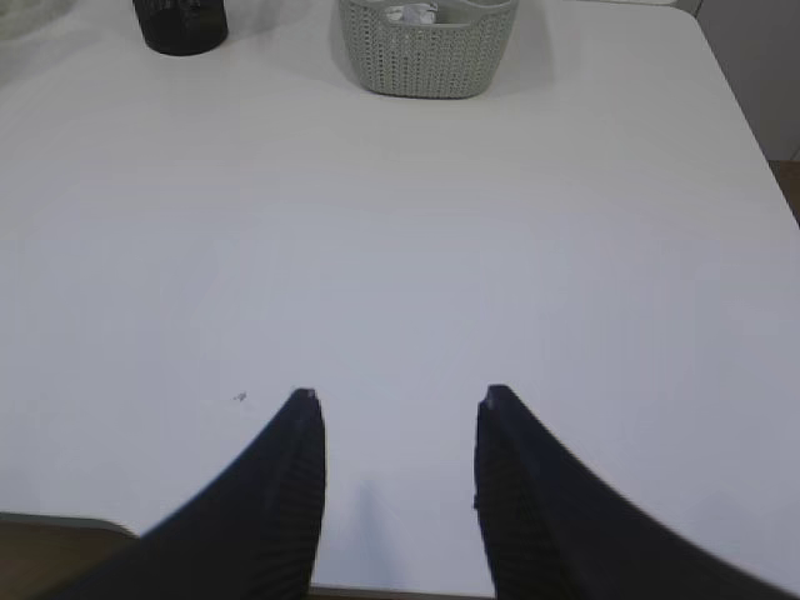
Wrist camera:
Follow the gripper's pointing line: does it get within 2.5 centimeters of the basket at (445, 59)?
no
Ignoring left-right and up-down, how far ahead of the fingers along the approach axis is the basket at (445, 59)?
approx. 17.1 inches
